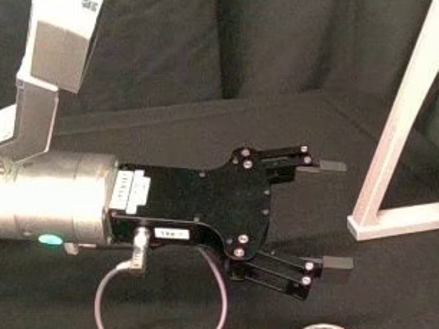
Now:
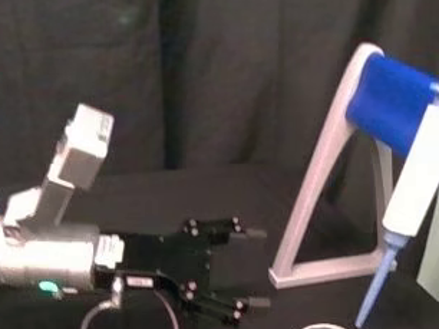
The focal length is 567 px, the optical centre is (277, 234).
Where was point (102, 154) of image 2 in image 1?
[88, 32]
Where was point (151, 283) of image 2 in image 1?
[187, 236]
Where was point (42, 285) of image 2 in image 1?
[41, 237]
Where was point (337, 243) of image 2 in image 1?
[435, 185]
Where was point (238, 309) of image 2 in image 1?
[308, 272]
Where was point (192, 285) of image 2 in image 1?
[243, 238]
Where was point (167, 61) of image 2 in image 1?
out of view
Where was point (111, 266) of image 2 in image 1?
[131, 212]
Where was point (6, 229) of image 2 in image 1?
out of view
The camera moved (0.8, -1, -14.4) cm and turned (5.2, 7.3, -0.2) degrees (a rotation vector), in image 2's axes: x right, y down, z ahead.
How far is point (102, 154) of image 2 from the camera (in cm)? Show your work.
In image 1: (88, 32)
Lens distortion: small
With the camera's turn undone = (88, 32) rotated by (-5.2, -7.3, 0.2) degrees = (11, 79)
Parallax in x = 11 - 102 = -91 px
Pixels from centre = 11 - 277 = -266 px
Depth = (focal length * move right - pixels from centre * move ahead) / parallax = (567 * 0.8 - (-266) * (-14.4)) / (-91) = (453.6 - 3830.4) / (-91) = -3376.8 / (-91) = 37.1 cm
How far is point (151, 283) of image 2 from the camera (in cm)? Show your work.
In image 1: (187, 236)
Lens distortion: small
With the camera's turn undone = (187, 236) rotated by (-5.2, -7.3, 0.2) degrees = (110, 288)
Parallax in x = 110 - 151 = -41 px
Pixels from centre = 110 - 277 = -167 px
Depth = (focal length * move right - pixels from centre * move ahead) / parallax = (567 * 0.8 - (-167) * (-14.4)) / (-41) = (453.6 - 2404.8) / (-41) = -1951.2 / (-41) = 47.6 cm
